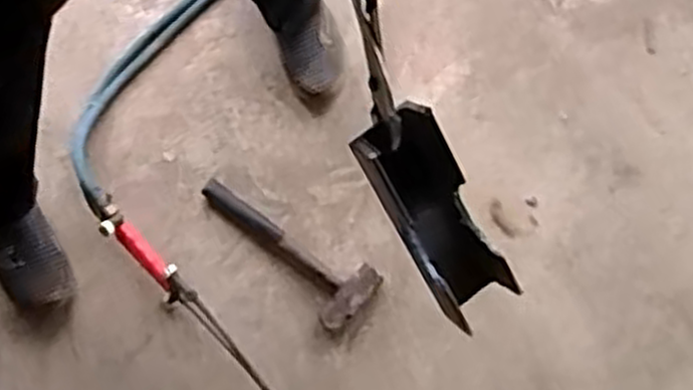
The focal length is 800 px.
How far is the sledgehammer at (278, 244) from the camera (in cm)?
125.6
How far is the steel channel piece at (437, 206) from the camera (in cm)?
66.5
